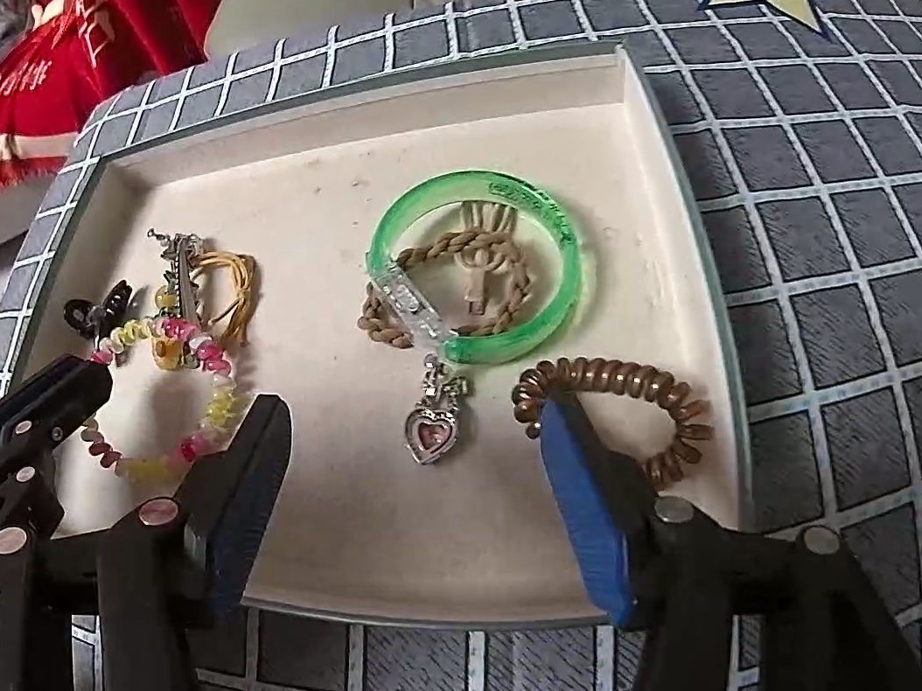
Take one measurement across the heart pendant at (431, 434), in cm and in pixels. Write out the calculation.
Actual span: about 1.8 cm
Opposite edges: (431, 408), (431, 463)
Apparent span = 463 - 408 = 55 px
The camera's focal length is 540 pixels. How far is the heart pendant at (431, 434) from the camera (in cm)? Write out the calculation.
Depth = focal length * actual span / apparent span = 540 * 1.8 / 55 = 17.7 cm
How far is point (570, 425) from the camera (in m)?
0.106
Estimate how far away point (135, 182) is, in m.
0.291
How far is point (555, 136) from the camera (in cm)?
22.8
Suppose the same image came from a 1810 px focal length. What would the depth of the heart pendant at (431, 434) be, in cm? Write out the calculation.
Depth = focal length * actual span / apparent span = 1810 * 1.8 / 55 = 59.2 cm
